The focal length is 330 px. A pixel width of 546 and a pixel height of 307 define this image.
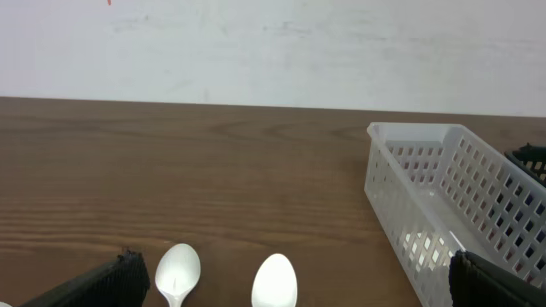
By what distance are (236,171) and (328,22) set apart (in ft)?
0.98

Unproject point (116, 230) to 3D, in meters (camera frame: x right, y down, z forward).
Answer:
(-0.157, 0.077, 0.335)

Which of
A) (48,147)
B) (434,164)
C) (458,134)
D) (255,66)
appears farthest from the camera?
(255,66)

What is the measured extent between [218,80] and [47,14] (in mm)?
272

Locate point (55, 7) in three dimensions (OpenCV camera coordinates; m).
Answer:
(-0.331, -0.223, 0.514)

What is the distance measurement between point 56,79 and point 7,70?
0.07 m

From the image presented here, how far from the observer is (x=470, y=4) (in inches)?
20.86

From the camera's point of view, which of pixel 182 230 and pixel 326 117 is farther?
pixel 326 117

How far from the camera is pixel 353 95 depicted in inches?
24.25

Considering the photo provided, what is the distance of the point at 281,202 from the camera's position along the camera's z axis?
0.39 m

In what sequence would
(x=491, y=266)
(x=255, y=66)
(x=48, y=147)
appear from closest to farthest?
1. (x=491, y=266)
2. (x=48, y=147)
3. (x=255, y=66)

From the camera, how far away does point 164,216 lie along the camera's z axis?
1.167 feet

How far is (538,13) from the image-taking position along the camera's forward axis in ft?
1.78

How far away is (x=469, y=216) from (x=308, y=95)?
0.35 m

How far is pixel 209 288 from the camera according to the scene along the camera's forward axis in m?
0.28

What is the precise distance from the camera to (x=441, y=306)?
245mm

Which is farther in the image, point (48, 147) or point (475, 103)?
point (475, 103)

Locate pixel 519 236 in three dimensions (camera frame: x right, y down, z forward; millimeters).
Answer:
(240, 81, 297)

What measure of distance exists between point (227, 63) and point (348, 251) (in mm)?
387

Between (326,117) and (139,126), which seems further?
(326,117)

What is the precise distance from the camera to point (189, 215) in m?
0.36

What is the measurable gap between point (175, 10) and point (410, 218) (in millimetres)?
461

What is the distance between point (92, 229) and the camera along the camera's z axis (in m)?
0.34
